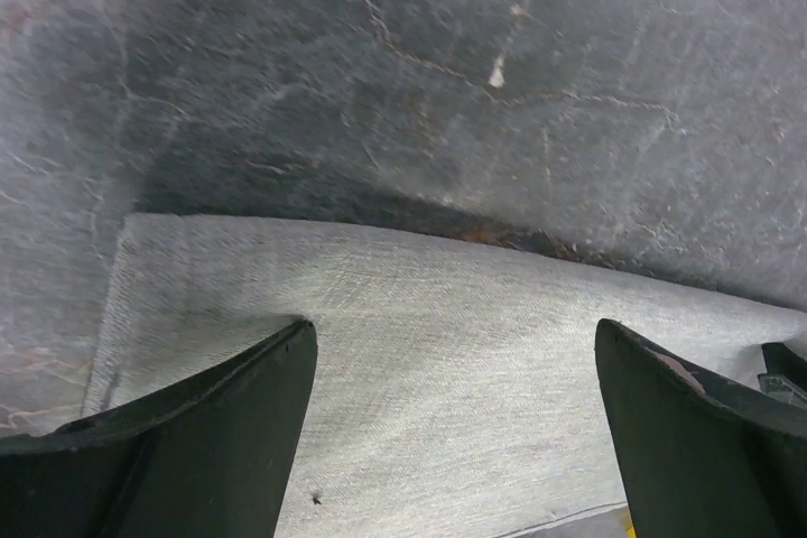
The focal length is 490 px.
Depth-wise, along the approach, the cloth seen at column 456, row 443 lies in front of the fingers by one centimetre.
